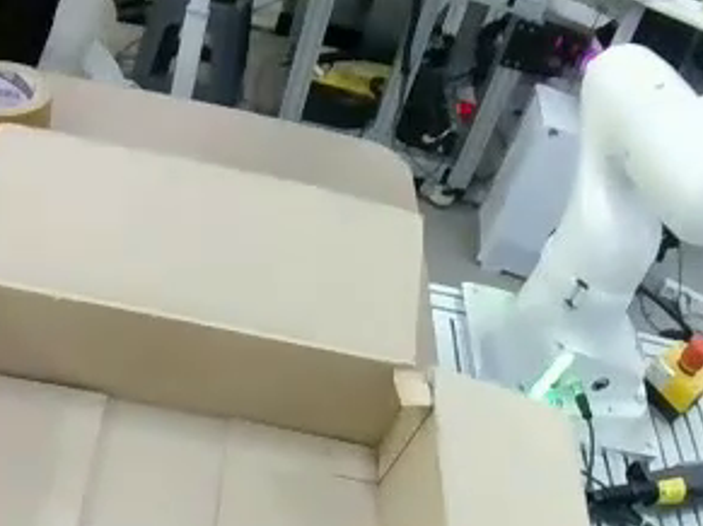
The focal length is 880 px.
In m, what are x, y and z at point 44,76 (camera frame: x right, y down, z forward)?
(-0.352, -0.225, 0.964)

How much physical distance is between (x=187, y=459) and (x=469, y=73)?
87.62 inches

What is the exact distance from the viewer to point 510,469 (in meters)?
0.588

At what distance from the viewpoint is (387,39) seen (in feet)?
9.495

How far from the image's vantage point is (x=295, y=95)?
8.025ft

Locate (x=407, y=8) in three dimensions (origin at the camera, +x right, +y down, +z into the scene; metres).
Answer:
(0.196, -0.844, 2.825)

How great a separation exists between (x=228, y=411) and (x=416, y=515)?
6.96 inches

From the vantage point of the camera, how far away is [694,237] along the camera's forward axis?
79.0cm

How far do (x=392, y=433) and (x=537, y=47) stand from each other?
1.998 meters

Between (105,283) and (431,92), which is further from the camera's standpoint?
(431,92)

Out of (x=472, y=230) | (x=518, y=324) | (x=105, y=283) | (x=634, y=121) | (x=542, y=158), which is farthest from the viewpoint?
(x=472, y=230)

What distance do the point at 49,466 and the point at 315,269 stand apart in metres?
0.245

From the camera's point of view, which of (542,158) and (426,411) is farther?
(542,158)

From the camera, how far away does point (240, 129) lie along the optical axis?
99.9 centimetres

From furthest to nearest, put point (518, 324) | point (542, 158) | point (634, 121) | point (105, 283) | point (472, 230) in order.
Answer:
1. point (472, 230)
2. point (542, 158)
3. point (518, 324)
4. point (634, 121)
5. point (105, 283)

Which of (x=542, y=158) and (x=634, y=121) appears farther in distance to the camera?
(x=542, y=158)

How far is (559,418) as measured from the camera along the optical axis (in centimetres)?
65.0

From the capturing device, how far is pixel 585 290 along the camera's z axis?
2.994 ft

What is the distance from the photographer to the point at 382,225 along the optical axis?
69.2cm

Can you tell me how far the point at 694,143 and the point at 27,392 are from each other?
2.016ft

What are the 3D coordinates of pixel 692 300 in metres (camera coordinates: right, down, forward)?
(1.100, 0.101, 2.680)

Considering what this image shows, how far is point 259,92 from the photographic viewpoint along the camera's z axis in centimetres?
282.9

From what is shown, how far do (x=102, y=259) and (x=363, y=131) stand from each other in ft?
6.457
